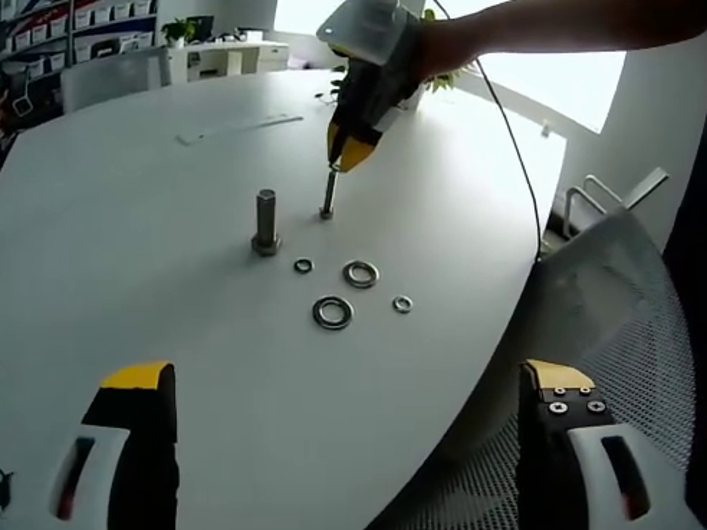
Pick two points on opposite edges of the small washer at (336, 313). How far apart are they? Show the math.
Physical span ≈ 3.6 cm
Endpoints: (312, 313), (352, 313)
Apparent span = 352 − 312 = 40 px
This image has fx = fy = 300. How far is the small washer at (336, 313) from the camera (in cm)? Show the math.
Distance from the camera = focal length × physical span / apparent span = 300 × 3.6 / 40 = 27.0 cm
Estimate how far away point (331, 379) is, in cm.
21.4
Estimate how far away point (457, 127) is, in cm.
87.0
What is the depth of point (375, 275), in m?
0.308
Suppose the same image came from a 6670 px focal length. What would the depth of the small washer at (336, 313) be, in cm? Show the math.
Distance from the camera = focal length × physical span / apparent span = 6670 × 3.6 / 40 = 600.3 cm
